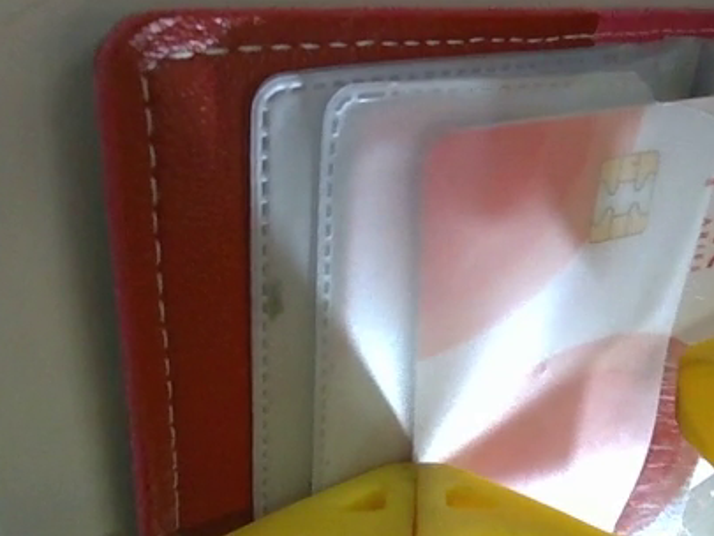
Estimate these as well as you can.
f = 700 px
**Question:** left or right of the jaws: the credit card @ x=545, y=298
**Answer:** Right.

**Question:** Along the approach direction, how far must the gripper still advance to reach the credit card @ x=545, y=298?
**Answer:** 0.8 cm.

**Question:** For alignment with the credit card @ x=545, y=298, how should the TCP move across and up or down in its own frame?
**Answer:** Right by 1.6 cm / up by 2.7 cm.

